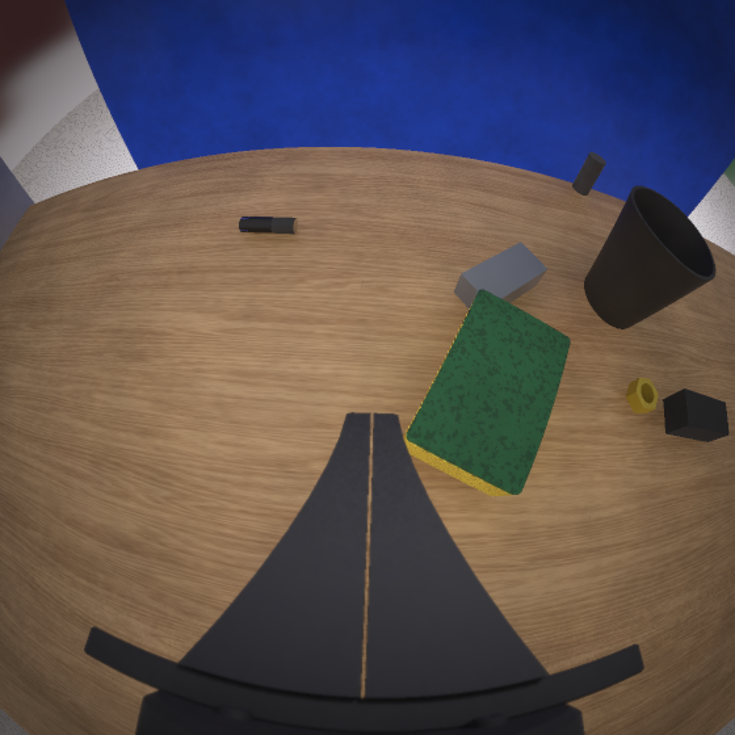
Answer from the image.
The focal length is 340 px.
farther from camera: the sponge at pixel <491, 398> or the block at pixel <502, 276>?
The block.
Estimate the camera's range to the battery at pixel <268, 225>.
25.4 centimetres.
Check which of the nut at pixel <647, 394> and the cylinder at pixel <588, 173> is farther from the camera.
The cylinder.
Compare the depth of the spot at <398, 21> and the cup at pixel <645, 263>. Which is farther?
The spot at <398, 21>.
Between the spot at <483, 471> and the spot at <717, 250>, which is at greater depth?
The spot at <717, 250>.
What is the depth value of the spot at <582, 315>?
24.2 centimetres.
